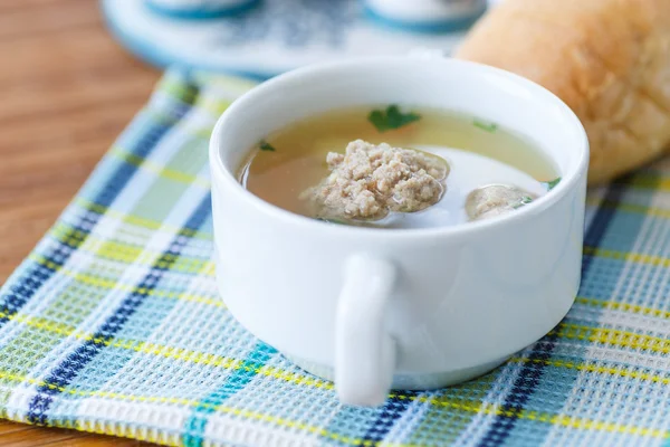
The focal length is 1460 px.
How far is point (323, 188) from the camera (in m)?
0.436
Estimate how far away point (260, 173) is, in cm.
45.1
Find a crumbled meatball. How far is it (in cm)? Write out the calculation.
Location: (376, 182)
Edges: (300, 195), (448, 171)
Size in pixels = sqrt((448 - 300)^2 + (195 - 171)^2) = 150 px
Actual size: about 4.4 cm
Distance from the camera = focal length * actual size / size in pixels = 1460 * 4.4 / 150 = 42.8 cm
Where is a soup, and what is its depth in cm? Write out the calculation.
Location: (407, 143)
Edges: (243, 165), (556, 170)
Size in pixels = sqrt((556 - 243)^2 + (170 - 165)^2) = 313 px
Actual size: about 9.7 cm
Distance from the camera = focal length * actual size / size in pixels = 1460 * 9.7 / 313 = 45.2 cm
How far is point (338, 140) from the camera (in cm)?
46.8
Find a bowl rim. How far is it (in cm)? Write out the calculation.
Location: (353, 230)
Edges: (209, 150), (587, 160)
Size in pixels = sqrt((587 - 209)^2 + (160 - 150)^2) = 378 px
Actual size: about 10.5 cm
Distance from the camera = focal length * actual size / size in pixels = 1460 * 10.5 / 378 = 40.6 cm
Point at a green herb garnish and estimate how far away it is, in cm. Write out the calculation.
Location: (391, 119)
Edges: (367, 119), (420, 116)
Size in pixels = sqrt((420 - 367)^2 + (119 - 116)^2) = 53 px
Actual size: about 1.7 cm
Distance from the camera = focal length * actual size / size in pixels = 1460 * 1.7 / 53 = 46.8 cm
